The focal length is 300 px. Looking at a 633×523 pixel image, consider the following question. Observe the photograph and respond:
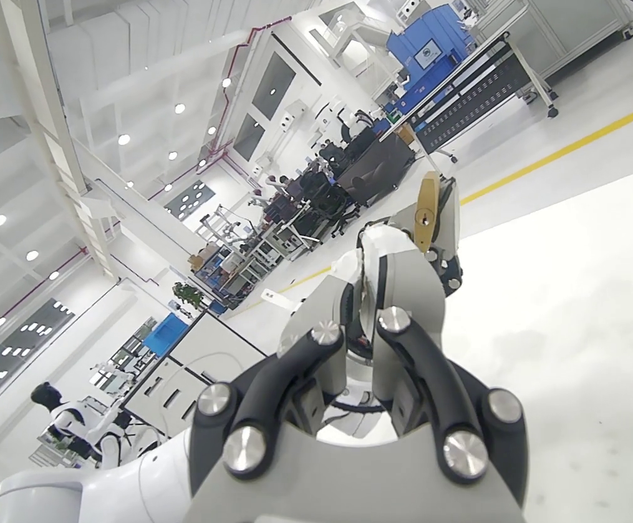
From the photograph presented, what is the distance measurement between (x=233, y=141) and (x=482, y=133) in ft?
17.259

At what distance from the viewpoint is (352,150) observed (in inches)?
171.35

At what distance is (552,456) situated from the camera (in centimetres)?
24.6

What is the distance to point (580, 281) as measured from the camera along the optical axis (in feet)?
1.073

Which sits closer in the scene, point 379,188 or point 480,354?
point 480,354

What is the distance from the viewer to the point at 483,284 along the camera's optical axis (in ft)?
1.528

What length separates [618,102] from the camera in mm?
1406

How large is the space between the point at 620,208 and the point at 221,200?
6.769 m

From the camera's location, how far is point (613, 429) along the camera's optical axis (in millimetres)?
218

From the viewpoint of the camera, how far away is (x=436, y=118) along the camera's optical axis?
8.010 ft

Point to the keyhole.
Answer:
(424, 219)

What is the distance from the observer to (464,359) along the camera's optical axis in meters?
0.402

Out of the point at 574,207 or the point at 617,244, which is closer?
the point at 617,244

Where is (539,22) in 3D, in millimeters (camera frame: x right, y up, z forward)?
(1710, 1838, 1923)

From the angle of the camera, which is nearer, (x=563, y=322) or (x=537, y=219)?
(x=563, y=322)

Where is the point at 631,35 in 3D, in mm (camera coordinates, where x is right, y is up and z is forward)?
(2255, 1620, 1655)

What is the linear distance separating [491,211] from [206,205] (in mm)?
5835

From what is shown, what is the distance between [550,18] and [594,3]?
28.4 cm
